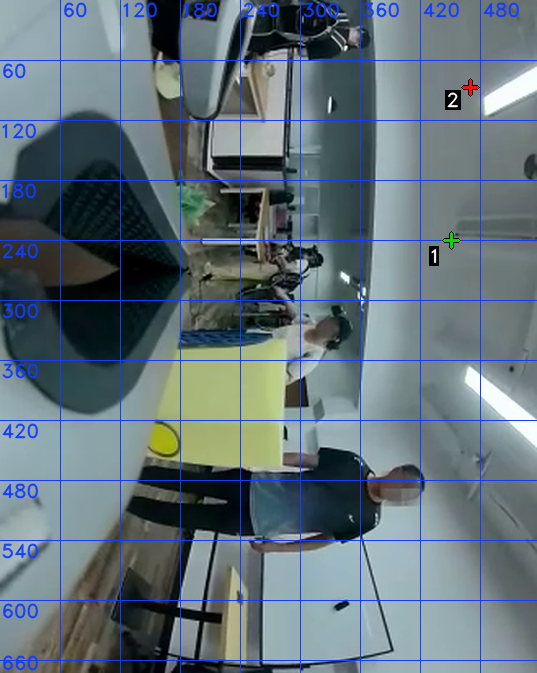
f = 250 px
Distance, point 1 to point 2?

My estimate is 2.27 m.

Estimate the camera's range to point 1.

Roughly 2.52 m from the viewpoint.

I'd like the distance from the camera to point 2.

1.47 m from the camera.

